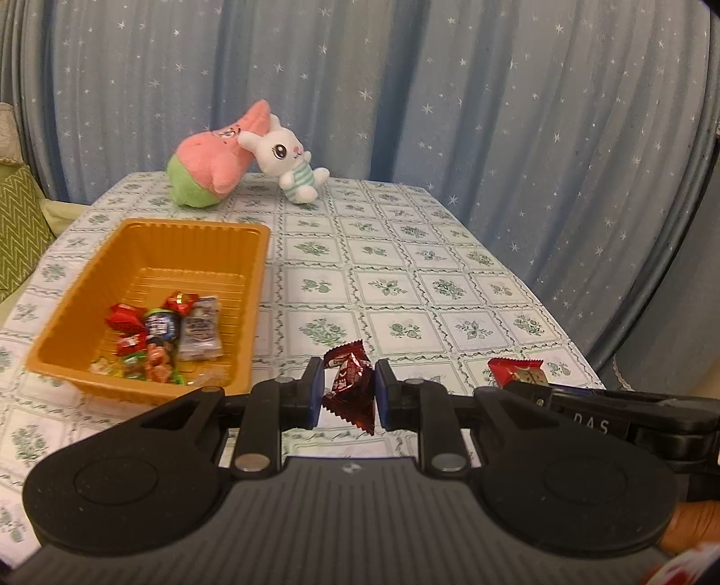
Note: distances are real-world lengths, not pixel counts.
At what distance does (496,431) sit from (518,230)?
3.278ft

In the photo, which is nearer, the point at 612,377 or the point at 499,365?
the point at 499,365

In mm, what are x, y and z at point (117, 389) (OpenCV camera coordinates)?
(-172, 78, 195)

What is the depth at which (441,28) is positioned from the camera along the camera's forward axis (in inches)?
25.18

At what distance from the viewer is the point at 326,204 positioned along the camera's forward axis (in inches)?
25.92

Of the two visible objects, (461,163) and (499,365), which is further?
(461,163)

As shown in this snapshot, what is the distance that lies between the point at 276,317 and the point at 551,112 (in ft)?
2.898

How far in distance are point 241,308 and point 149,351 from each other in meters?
0.127

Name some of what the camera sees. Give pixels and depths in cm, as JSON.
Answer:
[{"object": "smaller white rabbit plush", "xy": [288, 158], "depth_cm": 57.8}, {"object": "dark red foil candy", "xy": [350, 387], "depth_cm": 13.5}, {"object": "orange plastic tray", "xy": [189, 239], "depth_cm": 40.0}, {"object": "blue curtain", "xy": [450, 90], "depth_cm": 73.1}, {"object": "worktop", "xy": [405, 288], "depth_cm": 46.7}]

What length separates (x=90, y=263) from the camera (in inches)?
11.55

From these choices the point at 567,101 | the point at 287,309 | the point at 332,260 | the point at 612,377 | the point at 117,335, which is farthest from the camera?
the point at 612,377

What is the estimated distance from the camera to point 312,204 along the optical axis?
0.648 meters

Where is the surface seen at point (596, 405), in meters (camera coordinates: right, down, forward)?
(0.104, 0.051, 0.106)

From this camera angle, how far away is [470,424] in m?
0.088

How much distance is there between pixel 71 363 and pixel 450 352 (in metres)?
0.410

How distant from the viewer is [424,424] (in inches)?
2.98

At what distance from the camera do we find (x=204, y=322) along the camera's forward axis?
1.047ft

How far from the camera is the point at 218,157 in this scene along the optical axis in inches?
20.07
